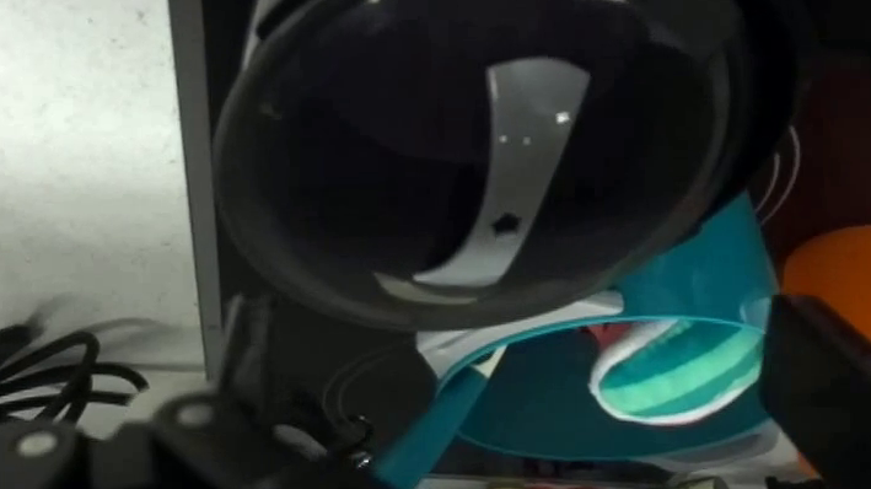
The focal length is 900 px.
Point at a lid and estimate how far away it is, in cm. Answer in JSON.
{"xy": [472, 140], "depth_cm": 16.7}
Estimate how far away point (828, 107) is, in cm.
29.5
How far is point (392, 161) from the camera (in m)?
0.17
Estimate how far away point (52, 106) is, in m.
0.31
